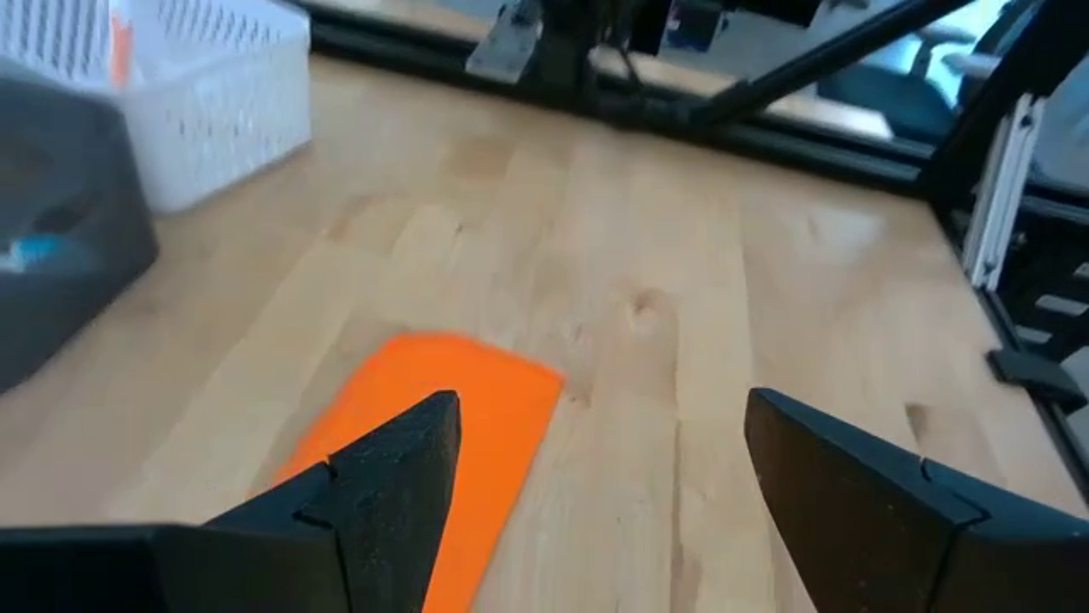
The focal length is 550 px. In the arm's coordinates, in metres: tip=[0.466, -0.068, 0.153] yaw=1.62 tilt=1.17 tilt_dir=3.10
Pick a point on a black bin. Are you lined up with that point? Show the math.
Black bin: at (77, 235)
Going straight down, the gripper lands: below the picture
Gap right in the picture: about -0.212 m
Gap up in the picture: about 0.141 m
Picture right, in the arm's axes = (cos(yaw), sin(yaw)) = (cos(1.62), sin(1.62)) = (-0.049, 0.999)
Picture up, in the arm's axes = (-sin(yaw), cos(yaw)) = (-0.999, -0.049)
Move = gap right * picture right + gap up * picture up = -0.212 * (-0.049, 0.999) + 0.141 * (-0.999, -0.049) = (-0.130, -0.219) m
New position = tip + move = (0.466, -0.068) + (-0.130, -0.219) = (0.336, -0.287) m
Length of the move = sqrt((-0.130)^2 + (-0.219)^2) = 0.255 m
Lined up (within 0.02 m)? 0.255 >= 0.02, so no
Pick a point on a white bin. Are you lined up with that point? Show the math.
White bin: at (210, 96)
Going straight down, the gripper lands: below the picture
Gap right in the picture: about -0.191 m
Gap up in the picture: about 0.242 m
Picture right, in the arm's axes = (cos(yaw), sin(yaw)) = (cos(1.62), sin(1.62)) = (-0.049, 0.999)
Picture up, in the arm's axes = (-sin(yaw), cos(yaw)) = (-0.999, -0.049)
Move = gap right * picture right + gap up * picture up = -0.191 * (-0.049, 0.999) + 0.242 * (-0.999, -0.049) = (-0.232, -0.203) m
New position = tip + move = (0.466, -0.068) + (-0.232, -0.203) = (0.234, -0.271) m
Length of the move = sqrt((-0.232)^2 + (-0.203)^2) = 0.308 m
Lined up (within 0.02 m)? 0.308 >= 0.02, so no
